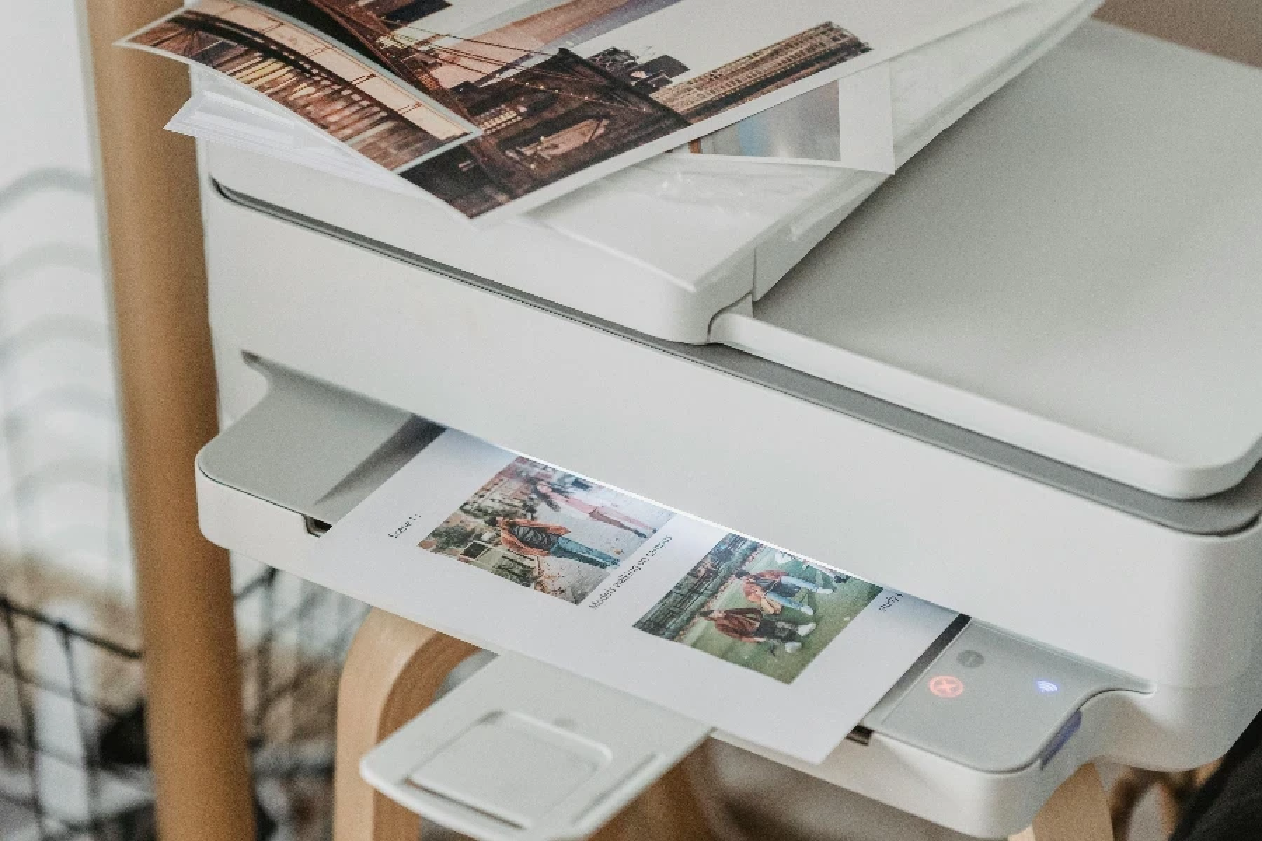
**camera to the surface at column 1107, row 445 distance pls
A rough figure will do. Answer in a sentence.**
The camera's distance to the surface at column 1107, row 445 comes out to 33 inches.

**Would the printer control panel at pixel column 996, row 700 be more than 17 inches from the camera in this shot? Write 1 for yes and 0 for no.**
1

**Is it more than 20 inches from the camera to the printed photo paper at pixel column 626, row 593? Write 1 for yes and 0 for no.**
1

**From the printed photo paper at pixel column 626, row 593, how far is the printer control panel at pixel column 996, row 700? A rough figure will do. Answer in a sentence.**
The distance separating the printed photo paper at pixel column 626, row 593 and the printer control panel at pixel column 996, row 700 is roughly 5 inches.

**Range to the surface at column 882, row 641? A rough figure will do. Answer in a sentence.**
The surface at column 882, row 641 sits 35 inches from the camera.

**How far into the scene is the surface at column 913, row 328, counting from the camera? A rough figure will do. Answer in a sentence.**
The camera is separated from the surface at column 913, row 328 by 35 inches.

